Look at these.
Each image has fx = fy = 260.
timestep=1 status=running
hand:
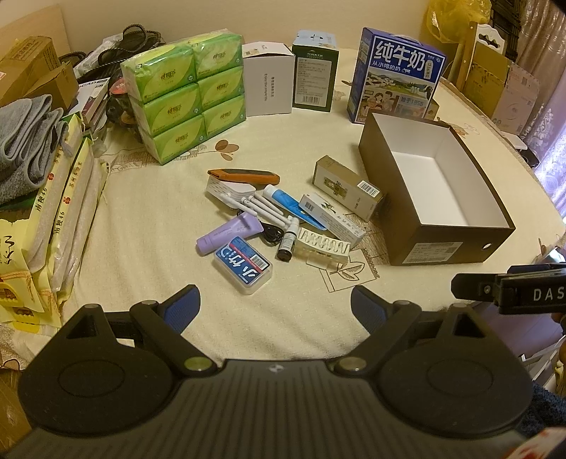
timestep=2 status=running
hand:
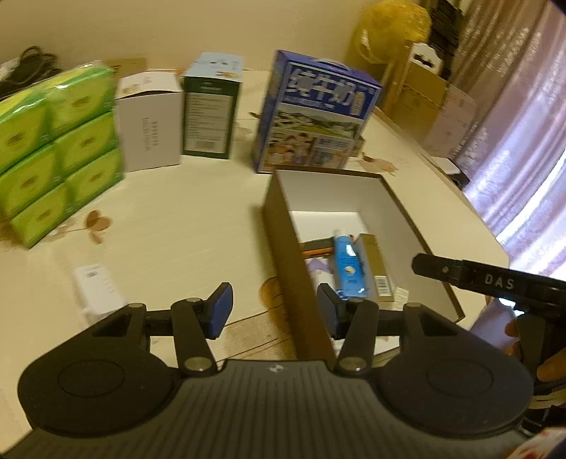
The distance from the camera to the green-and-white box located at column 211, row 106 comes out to 520 mm.
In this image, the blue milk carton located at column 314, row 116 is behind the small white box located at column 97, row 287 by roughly 222 mm.
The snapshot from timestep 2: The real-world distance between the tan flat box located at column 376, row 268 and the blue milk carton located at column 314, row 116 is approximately 335 mm.
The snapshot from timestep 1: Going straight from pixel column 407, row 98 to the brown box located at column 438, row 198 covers 306 mm.
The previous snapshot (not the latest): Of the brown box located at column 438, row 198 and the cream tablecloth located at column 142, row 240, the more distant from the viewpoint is the brown box.
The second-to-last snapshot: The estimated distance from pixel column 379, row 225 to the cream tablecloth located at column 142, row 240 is 454 mm.
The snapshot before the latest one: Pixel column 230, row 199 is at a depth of 452 mm.
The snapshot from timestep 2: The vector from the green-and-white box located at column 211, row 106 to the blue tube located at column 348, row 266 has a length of 430 mm.
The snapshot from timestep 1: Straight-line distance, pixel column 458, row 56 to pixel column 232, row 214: 1603 mm.
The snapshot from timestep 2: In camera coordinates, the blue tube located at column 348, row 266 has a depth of 446 mm.
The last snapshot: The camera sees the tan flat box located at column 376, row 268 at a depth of 425 mm.
